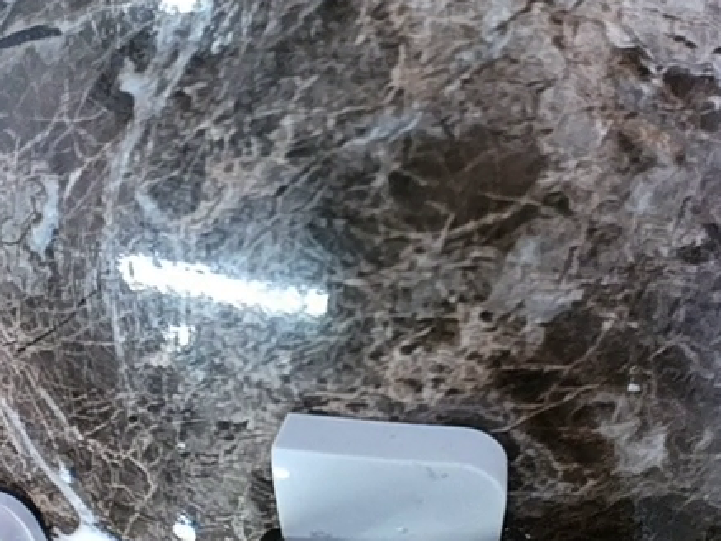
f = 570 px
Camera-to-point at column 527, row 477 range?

8.7 cm

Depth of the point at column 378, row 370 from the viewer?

8.5 cm

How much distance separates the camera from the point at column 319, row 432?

8.4 cm

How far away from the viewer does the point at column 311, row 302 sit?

8.3 cm

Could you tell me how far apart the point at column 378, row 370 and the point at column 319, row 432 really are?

1.3 cm

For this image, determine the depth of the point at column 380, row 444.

8.1 cm

